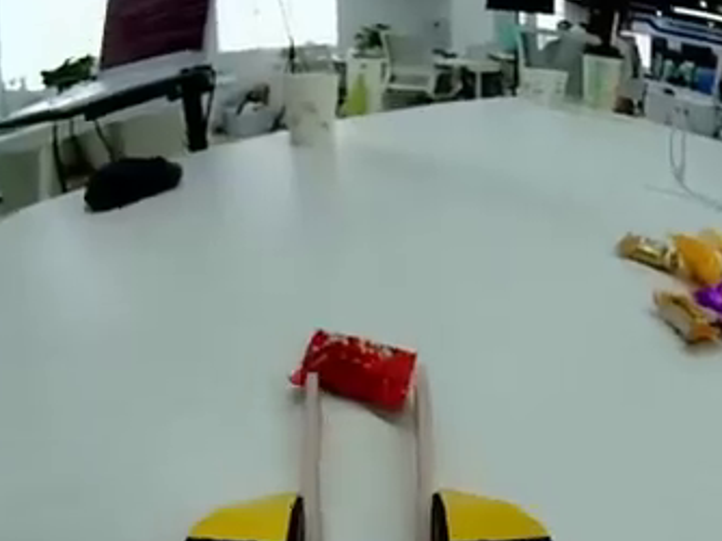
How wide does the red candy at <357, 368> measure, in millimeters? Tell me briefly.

The true width of the red candy at <357, 368> is 22 millimeters.

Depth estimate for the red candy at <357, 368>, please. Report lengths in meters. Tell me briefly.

The range from the camera to the red candy at <357, 368> is 0.159 meters.

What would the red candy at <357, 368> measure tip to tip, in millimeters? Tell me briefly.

The real-world length of the red candy at <357, 368> comes to approximately 39 millimeters.

